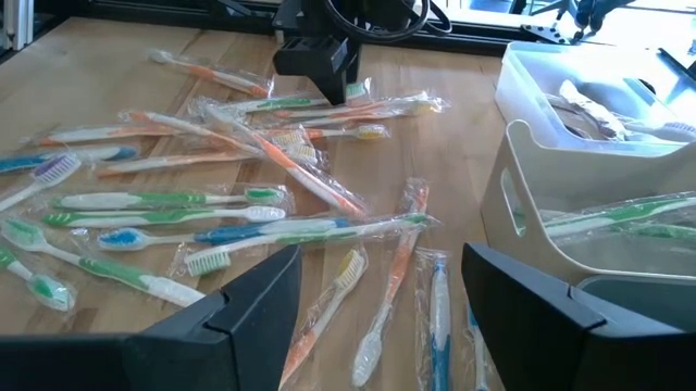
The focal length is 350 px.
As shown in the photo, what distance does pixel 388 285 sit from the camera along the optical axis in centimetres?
25.6

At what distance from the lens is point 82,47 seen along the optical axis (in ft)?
1.480

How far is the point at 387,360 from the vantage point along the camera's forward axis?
0.223 meters

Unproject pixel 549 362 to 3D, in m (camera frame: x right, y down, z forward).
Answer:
(0.037, 0.032, 0.067)

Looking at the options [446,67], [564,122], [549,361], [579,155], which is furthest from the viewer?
[446,67]

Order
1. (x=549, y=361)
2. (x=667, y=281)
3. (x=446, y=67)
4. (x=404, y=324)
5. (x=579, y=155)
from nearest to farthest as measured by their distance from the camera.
(x=549, y=361)
(x=667, y=281)
(x=404, y=324)
(x=579, y=155)
(x=446, y=67)

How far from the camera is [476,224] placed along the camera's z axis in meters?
0.307

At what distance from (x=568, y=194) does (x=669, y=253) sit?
0.288ft

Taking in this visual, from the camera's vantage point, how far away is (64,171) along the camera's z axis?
278mm

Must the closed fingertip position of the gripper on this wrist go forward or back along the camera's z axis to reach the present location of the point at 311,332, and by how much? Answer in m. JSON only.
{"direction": "forward", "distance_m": 0.120}

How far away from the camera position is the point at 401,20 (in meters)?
0.328

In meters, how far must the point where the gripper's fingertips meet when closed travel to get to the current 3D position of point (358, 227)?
0.168

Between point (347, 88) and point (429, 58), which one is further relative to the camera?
point (429, 58)

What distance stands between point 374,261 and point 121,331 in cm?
17.4

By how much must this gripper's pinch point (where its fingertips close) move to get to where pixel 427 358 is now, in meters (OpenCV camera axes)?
(0.036, 0.086, 0.116)

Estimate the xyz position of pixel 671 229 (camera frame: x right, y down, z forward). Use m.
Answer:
(0.227, 0.025, 0.251)

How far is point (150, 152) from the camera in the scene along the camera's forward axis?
33.2cm

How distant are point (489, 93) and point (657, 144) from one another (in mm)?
198

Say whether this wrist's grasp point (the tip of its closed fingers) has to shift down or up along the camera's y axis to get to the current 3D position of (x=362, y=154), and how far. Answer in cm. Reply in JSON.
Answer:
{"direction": "up", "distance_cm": 5.9}

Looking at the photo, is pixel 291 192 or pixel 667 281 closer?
pixel 667 281

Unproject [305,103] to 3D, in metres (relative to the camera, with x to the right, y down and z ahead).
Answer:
(-0.056, -0.102, 0.392)

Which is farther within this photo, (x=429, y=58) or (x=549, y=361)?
(x=429, y=58)

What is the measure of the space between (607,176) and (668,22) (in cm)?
361.2

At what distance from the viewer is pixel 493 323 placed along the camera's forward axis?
0.088 m

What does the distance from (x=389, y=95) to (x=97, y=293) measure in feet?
1.148

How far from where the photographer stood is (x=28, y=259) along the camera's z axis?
0.808 feet

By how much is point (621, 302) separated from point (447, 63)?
395 millimetres
